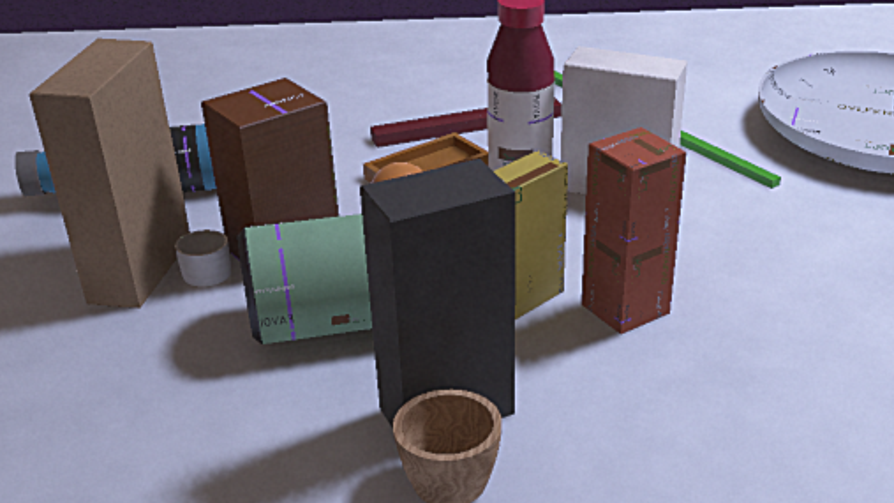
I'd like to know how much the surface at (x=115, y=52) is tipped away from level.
0 degrees
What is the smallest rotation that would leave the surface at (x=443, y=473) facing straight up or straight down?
82 degrees
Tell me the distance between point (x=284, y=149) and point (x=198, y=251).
10 centimetres
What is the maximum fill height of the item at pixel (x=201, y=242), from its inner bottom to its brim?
2 centimetres
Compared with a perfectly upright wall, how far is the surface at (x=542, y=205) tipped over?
0 degrees
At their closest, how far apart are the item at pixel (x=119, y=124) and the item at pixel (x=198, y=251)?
1 centimetre
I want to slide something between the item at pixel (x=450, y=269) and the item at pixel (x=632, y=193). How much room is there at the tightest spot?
9 centimetres
